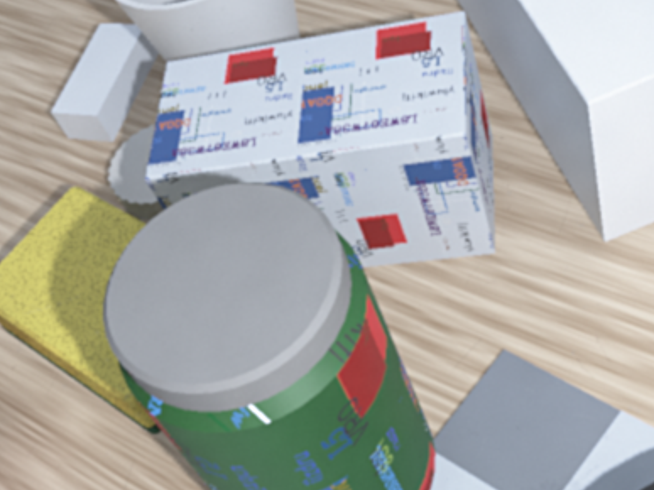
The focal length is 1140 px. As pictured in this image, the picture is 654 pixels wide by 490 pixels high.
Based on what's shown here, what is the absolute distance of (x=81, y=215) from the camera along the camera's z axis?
0.52m

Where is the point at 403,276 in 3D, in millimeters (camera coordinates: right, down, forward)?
(33, 14, 497)

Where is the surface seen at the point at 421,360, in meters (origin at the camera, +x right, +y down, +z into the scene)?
(0.039, 0.048, 0.470)

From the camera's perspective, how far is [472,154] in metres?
0.45

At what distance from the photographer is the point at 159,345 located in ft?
1.09

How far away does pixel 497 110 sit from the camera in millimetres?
539

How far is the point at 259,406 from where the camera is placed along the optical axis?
33.0 cm

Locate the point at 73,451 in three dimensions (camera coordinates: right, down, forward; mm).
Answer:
(-111, 90, 488)

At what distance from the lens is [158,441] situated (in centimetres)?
48.0

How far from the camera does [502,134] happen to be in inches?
20.84

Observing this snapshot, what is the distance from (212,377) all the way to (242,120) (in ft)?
0.56

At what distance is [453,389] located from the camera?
0.46 m

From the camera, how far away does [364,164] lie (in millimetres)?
448
